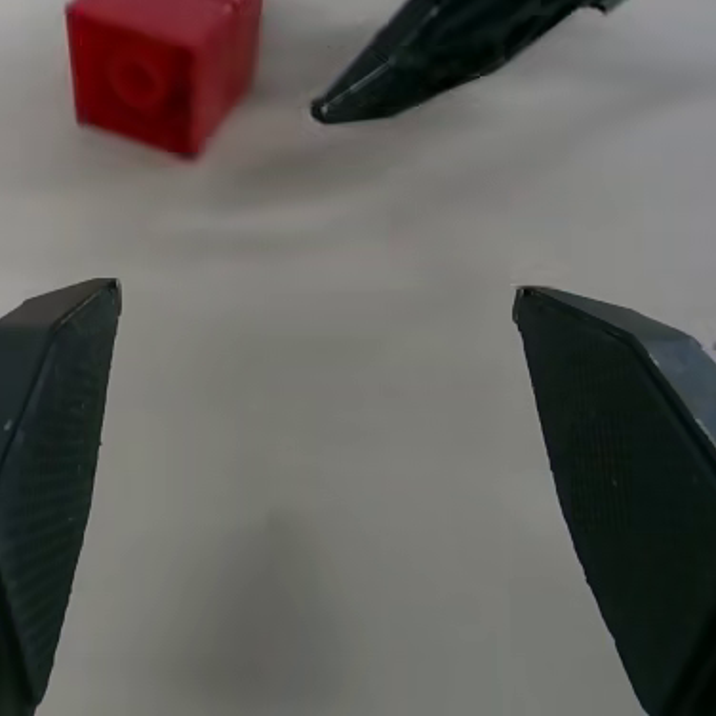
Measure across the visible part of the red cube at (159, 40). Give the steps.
True size ~ 4.9 cm
Edges: (67, 10), (253, 71)
Size in pixels = sqrt((253 - 67)**2 + (71 - 10)**2) = 196 px
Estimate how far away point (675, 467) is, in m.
0.066
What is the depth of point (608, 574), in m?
0.075
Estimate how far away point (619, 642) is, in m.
0.072
